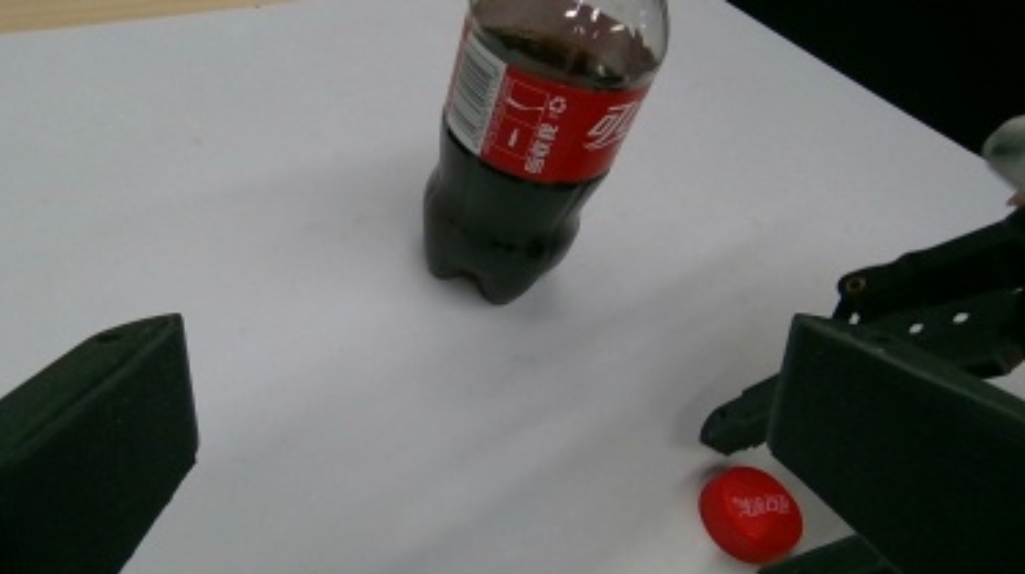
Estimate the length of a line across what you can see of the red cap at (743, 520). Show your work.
True span ≈ 2.8 cm
Edges: (716, 543), (782, 489)
Span in pixels = √((782 - 716)² + (543 - 489)²) = 85 px
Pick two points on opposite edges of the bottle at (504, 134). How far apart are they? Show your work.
True span ≈ 5.5 cm
Edges: (444, 120), (610, 159)
Span in pixels = √((610 - 444)² + (159 - 120)²) = 171 px
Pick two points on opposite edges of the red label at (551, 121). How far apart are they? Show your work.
True span ≈ 5.5 cm
Edges: (450, 92), (619, 142)
Span in pixels = √((619 - 450)² + (142 - 92)²) = 176 px
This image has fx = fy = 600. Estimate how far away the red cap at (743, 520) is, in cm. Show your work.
Depth = focal length · true span / span in pixels = 600 · 2.8 / 85 = 19.8 cm
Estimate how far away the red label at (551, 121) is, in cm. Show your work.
Depth = focal length · true span / span in pixels = 600 · 5.5 / 176 = 18.8 cm
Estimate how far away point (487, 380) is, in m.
0.215
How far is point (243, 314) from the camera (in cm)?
21.1
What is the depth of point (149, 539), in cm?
16.0
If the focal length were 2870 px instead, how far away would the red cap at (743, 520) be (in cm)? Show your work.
Depth = focal length · true span / span in pixels = 2870 · 2.8 / 85 = 94.5 cm
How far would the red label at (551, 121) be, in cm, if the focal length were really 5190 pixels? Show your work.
Depth = focal length · true span / span in pixels = 5190 · 5.5 / 176 = 162.2 cm
